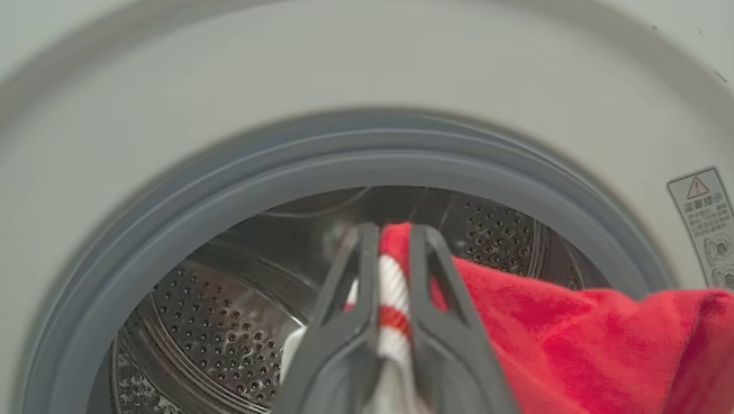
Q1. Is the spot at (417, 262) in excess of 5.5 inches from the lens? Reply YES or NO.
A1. NO.

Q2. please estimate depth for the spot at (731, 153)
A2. 9.3 inches.

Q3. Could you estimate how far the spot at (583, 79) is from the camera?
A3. 8.7 inches.

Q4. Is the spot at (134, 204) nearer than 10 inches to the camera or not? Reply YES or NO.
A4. YES.

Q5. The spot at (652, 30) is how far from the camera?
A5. 8.1 inches.

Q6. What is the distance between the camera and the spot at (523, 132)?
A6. 8.9 inches.

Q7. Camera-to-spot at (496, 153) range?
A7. 8.8 inches.

